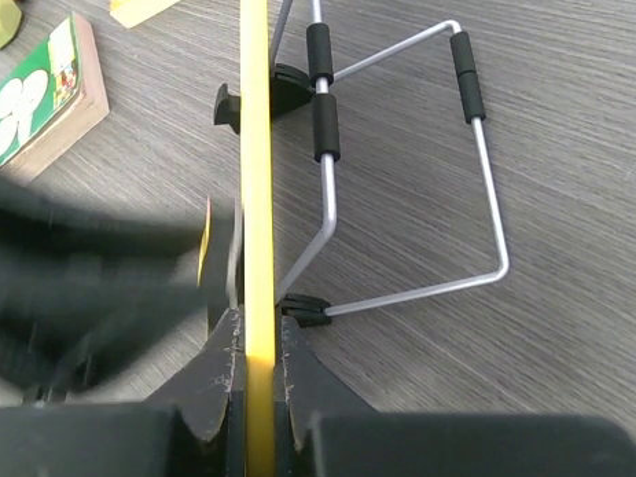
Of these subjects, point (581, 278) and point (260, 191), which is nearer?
point (260, 191)

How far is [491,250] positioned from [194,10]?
33.2cm

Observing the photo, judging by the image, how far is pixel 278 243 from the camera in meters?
0.343

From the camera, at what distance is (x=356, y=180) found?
1.084 ft

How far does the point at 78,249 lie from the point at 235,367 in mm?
159

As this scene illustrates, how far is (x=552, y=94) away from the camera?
290 mm

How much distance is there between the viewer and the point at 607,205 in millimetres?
261

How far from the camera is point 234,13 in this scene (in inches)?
17.03

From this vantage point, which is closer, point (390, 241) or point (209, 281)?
point (209, 281)

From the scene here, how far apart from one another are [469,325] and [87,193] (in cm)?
34.1

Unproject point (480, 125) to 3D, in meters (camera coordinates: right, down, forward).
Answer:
(0.087, -0.060, 0.299)

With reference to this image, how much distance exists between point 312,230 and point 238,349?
0.226 meters

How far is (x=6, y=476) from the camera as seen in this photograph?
1.40 inches

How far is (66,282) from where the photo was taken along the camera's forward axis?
0.201 m

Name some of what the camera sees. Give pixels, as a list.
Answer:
- wire stand (324, 127)

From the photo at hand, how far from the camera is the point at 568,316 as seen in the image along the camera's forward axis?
9.99 inches

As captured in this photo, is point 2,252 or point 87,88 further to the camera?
point 87,88

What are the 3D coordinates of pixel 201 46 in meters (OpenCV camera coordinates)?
(-0.096, -0.157, 0.440)
